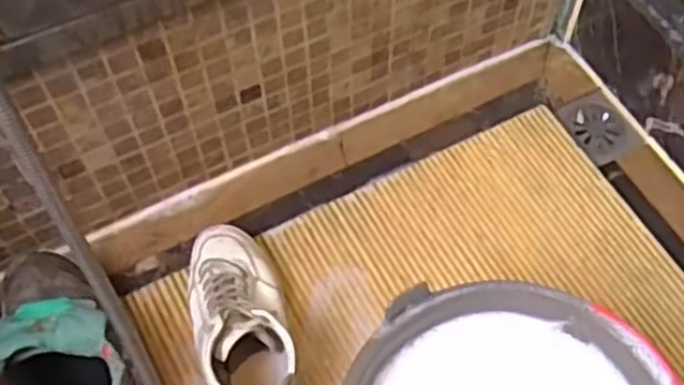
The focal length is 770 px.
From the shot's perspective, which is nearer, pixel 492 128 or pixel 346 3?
pixel 346 3

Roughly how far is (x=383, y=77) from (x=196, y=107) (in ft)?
0.82

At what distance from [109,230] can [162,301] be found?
0.13 metres

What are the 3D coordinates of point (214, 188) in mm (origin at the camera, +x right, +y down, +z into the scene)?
(-155, -4, 961)

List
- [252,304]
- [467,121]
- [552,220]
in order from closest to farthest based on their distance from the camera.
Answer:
[252,304], [552,220], [467,121]

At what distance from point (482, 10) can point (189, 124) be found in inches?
15.51

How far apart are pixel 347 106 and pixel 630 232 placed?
382 millimetres

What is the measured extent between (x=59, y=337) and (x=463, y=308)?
14.85 inches

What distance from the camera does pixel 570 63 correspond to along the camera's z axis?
3.494ft

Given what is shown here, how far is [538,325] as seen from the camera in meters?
0.66

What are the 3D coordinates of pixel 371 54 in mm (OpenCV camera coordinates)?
(36, -164, 926)

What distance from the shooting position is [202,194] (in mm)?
950

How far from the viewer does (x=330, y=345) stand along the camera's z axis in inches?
32.07

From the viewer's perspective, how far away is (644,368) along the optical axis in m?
0.61

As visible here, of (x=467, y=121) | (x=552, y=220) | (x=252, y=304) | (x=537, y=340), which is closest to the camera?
(x=537, y=340)

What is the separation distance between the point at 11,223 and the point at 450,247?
478 millimetres

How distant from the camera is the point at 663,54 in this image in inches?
35.36

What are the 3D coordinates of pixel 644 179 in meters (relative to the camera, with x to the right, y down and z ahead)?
(0.383, -0.017, 0.943)

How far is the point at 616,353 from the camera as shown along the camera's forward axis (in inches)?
24.68

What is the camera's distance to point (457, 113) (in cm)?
101.7

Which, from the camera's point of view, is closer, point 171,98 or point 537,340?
point 537,340

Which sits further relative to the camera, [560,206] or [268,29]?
[560,206]

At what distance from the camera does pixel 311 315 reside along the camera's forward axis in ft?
2.72
